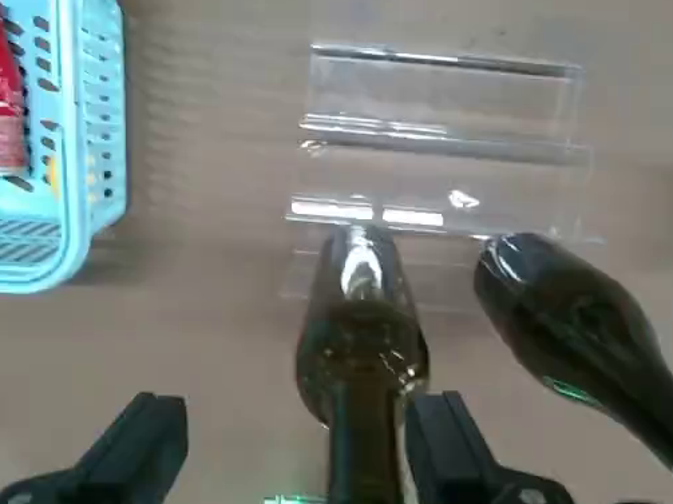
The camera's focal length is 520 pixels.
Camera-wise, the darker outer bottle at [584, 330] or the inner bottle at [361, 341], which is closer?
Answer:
Closer: the inner bottle
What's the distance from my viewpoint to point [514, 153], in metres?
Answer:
That's 0.587m.
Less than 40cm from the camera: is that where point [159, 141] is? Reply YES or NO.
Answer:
NO
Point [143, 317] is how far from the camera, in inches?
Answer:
Close to 25.3in.
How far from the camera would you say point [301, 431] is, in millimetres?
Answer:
It's 676mm away.
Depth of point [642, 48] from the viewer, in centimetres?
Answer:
It's about 55.8cm away.
